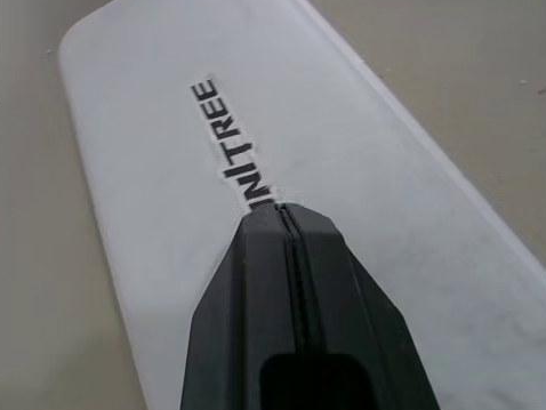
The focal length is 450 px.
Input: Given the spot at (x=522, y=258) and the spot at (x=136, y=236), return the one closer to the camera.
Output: spot at (x=522, y=258)
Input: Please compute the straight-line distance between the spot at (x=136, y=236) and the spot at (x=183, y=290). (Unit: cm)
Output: 2.3
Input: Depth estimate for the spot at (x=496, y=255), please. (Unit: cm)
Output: 9.5
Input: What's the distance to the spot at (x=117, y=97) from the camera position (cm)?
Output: 14.1
